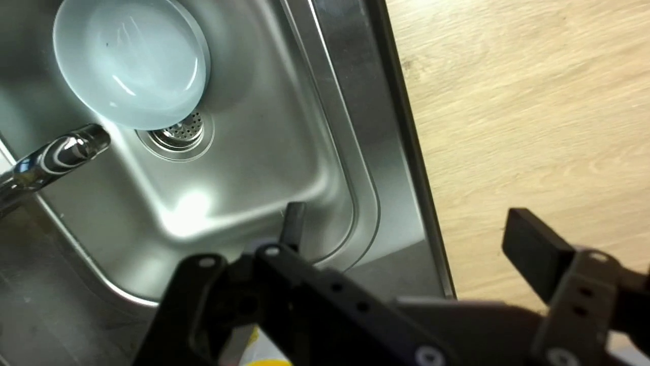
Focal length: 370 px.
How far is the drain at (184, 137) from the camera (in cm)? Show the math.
True size ≈ 10.8 cm
Endpoints: (149, 150), (213, 127)
Size in the image = √((213 − 149)² + (150 − 127)²) = 68 px
Depth = focal length × true size / size in the image = 370 × 10.8 / 68 = 58.8 cm
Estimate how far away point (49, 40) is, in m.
0.48
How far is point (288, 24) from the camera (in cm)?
48.8
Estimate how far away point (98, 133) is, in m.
0.30
